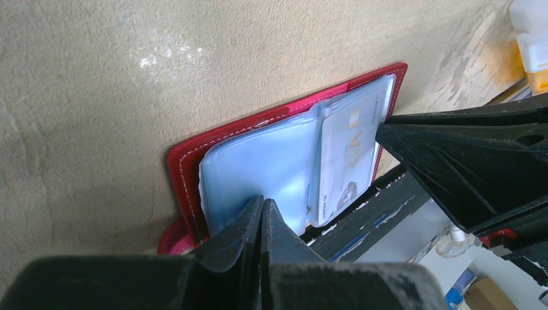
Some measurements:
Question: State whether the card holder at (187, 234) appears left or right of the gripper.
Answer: Left.

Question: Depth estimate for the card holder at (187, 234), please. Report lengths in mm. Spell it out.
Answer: One hundred thirty-one millimetres.

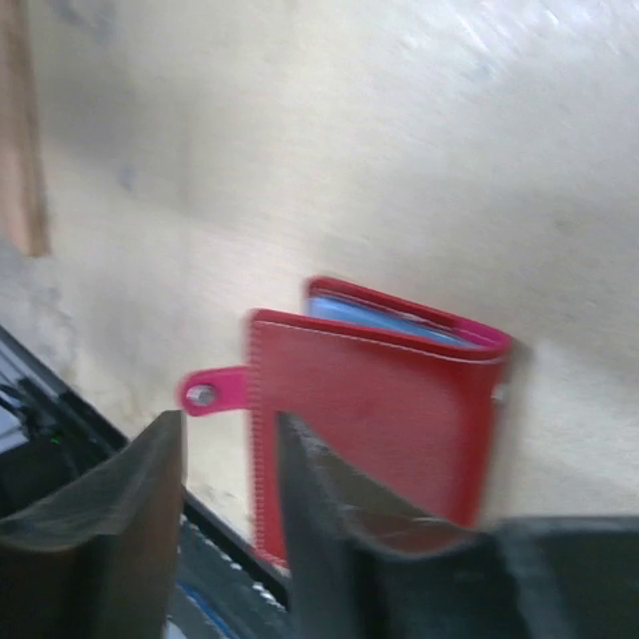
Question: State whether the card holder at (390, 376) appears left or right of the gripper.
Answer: Right.

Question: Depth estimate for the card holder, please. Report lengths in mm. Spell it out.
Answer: One hundred seventy-eight millimetres.

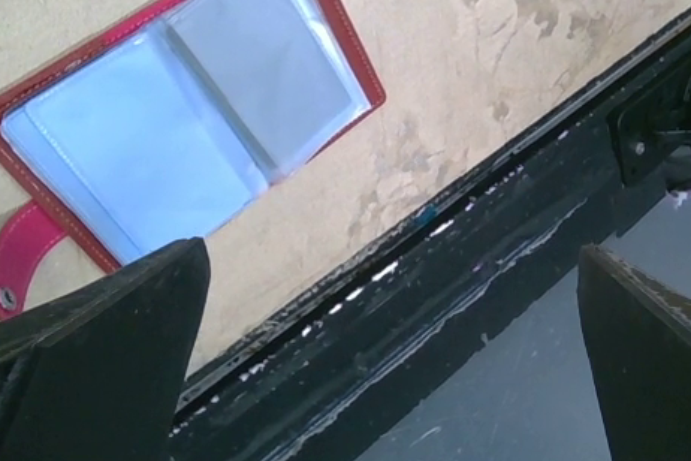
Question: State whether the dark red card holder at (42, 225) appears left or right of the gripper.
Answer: Left.

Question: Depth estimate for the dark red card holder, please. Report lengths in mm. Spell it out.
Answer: Two hundred sixty-three millimetres.

